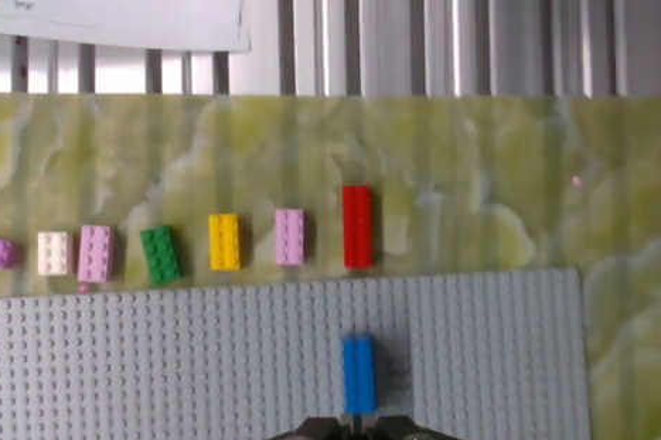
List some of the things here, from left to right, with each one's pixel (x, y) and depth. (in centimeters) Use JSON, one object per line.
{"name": "white lego brick", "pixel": [55, 249], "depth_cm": 36.6}
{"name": "pink lego brick", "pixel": [95, 246], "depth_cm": 36.6}
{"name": "green lego brick", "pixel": [156, 242], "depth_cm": 36.8}
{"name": "yellow lego brick", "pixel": [222, 228], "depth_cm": 36.8}
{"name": "pink lego brick", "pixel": [289, 224], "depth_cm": 37.0}
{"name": "red lego brick", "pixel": [357, 198], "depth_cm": 37.2}

